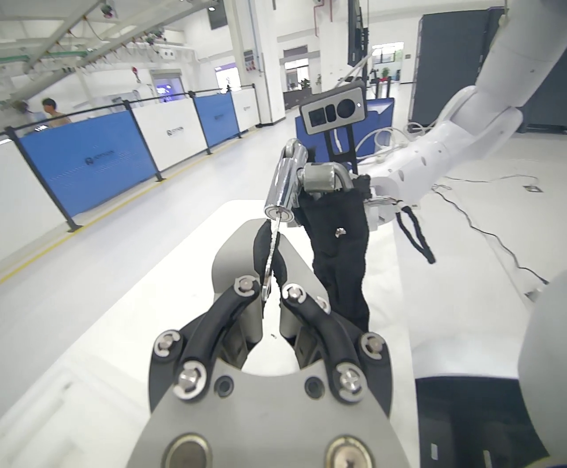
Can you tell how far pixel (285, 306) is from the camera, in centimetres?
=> about 8.7cm
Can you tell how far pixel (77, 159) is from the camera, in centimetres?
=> about 227.7cm
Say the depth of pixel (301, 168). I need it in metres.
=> about 0.126m
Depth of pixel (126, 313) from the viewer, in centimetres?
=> about 45.1cm
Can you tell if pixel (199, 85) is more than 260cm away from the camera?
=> yes
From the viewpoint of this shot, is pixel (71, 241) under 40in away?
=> no
